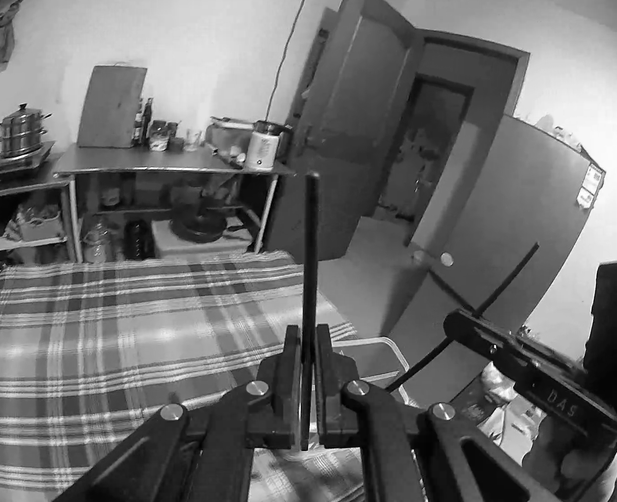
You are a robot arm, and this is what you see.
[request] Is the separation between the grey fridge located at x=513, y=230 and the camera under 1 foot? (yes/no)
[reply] No.
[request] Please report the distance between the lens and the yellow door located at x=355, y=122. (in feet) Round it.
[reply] 5
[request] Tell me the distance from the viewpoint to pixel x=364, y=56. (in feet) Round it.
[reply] 4
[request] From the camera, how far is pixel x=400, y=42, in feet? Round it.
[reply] 5
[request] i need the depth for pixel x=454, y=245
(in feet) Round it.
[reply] 3
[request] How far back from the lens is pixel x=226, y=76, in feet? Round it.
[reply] 4
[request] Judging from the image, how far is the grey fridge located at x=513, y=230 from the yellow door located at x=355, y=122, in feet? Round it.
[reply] 4
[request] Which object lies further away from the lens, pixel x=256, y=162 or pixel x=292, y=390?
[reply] pixel x=256, y=162
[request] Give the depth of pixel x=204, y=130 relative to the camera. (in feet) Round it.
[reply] 5
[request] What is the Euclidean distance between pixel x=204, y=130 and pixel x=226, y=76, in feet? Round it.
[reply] 1
